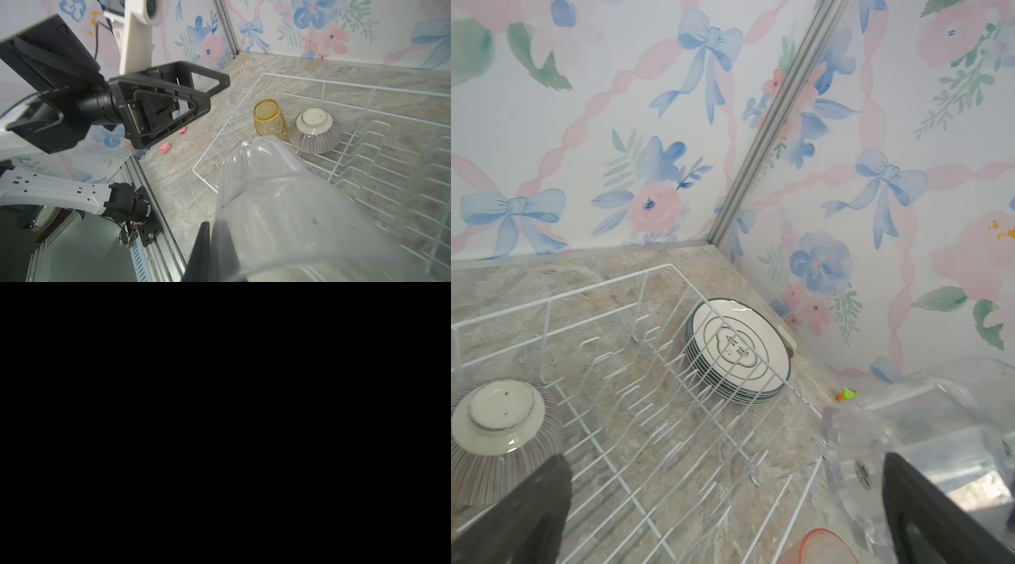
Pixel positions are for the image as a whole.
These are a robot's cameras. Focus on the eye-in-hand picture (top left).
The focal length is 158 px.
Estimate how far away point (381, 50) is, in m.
0.43
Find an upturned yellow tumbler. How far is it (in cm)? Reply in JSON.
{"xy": [268, 119], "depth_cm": 37.2}
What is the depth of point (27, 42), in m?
0.15
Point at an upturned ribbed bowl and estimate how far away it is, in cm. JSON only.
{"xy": [315, 133], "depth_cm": 34.6}
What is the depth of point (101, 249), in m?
0.54
